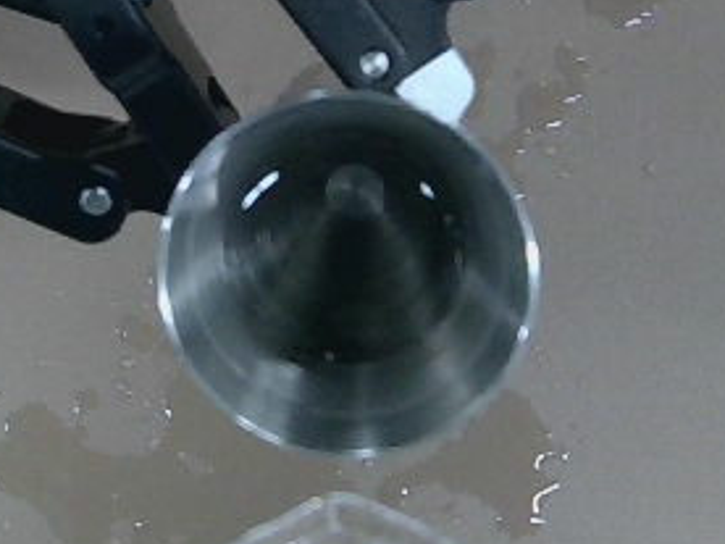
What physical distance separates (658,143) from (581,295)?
5.4 centimetres

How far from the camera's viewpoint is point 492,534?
15.53 inches

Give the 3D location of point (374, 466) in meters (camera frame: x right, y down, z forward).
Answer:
(0.003, 0.060, 0.391)

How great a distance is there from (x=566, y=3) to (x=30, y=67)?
173 mm

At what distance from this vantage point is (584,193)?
0.393 m

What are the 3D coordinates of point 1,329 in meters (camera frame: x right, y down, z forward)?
(-0.115, 0.019, 0.380)

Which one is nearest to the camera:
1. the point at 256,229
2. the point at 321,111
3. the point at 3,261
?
the point at 321,111

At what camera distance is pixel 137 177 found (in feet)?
0.699

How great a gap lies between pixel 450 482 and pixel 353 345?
21.5 centimetres

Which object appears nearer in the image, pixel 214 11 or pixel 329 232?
pixel 329 232

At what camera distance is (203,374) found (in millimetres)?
168

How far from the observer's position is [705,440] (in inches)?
15.68

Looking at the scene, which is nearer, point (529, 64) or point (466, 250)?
point (466, 250)

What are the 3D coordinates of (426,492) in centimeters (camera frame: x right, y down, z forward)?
(1.9, 6.8, 39.2)

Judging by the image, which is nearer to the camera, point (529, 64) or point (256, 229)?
point (256, 229)

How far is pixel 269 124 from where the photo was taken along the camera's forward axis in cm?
16.4

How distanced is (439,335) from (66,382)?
0.749ft

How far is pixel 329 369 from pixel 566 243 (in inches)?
8.69

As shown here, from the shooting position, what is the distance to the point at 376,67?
0.682ft

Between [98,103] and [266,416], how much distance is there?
0.230 meters

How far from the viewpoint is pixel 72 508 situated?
38.4 centimetres

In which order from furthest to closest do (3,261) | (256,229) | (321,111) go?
(3,261), (256,229), (321,111)

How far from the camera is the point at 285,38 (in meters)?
0.384
